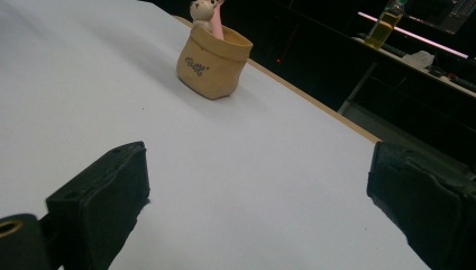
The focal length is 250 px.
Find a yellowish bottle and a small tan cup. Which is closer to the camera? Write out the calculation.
Yellowish bottle: pixel (385, 21), depth ≈ 108.5 cm
Small tan cup: pixel (213, 62), depth ≈ 28.9 cm
Depths: 28.9 < 108.5
Answer: small tan cup
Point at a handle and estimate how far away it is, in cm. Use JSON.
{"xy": [202, 11], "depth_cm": 27.9}
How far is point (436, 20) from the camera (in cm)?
127.8
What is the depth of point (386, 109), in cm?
157.1
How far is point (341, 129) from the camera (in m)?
0.395
